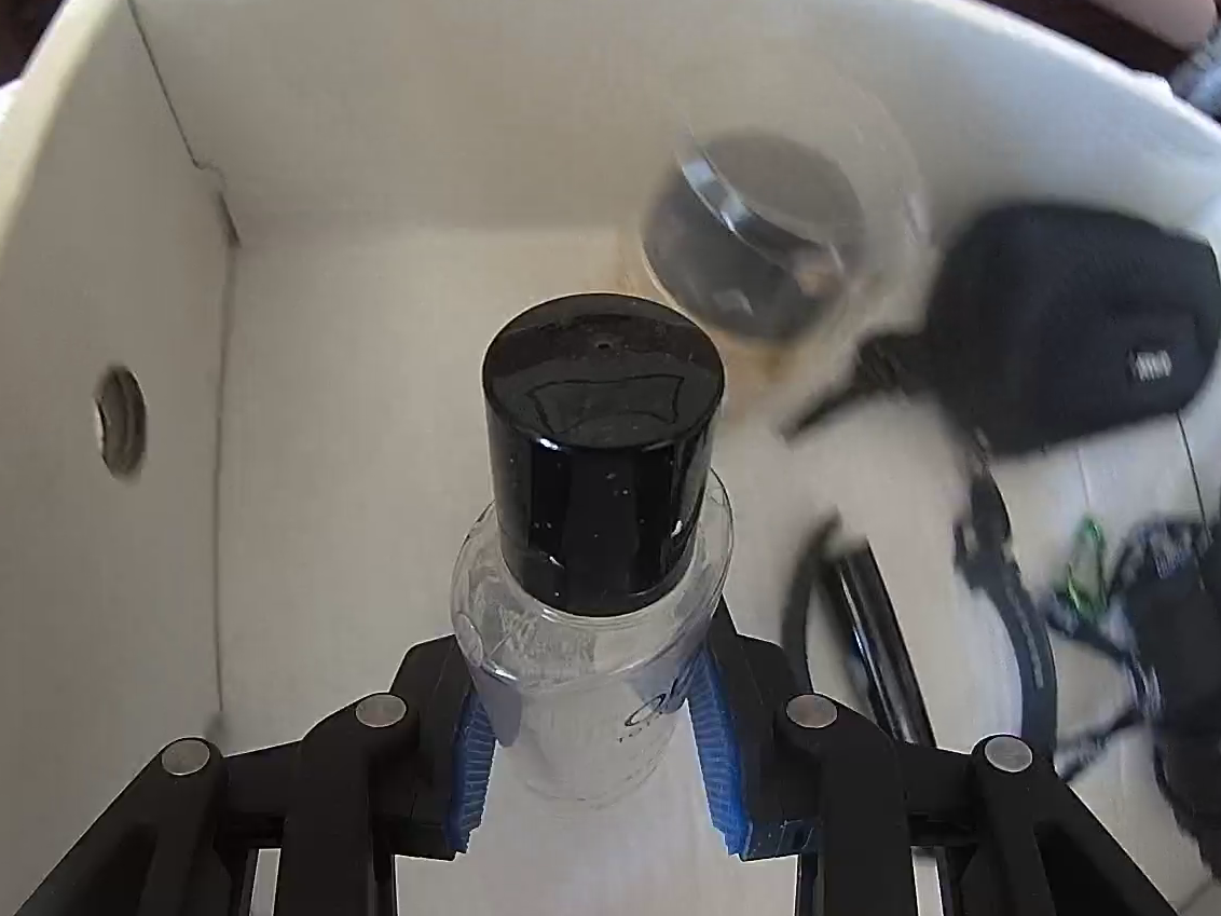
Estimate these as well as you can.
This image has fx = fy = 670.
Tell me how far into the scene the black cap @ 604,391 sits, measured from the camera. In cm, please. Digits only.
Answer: 6.6
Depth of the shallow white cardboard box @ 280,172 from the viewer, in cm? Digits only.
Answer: 16.3
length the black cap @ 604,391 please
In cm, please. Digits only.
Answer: 3.8
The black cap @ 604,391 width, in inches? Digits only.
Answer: 0.9
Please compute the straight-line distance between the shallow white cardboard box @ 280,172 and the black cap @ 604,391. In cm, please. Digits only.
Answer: 14.7
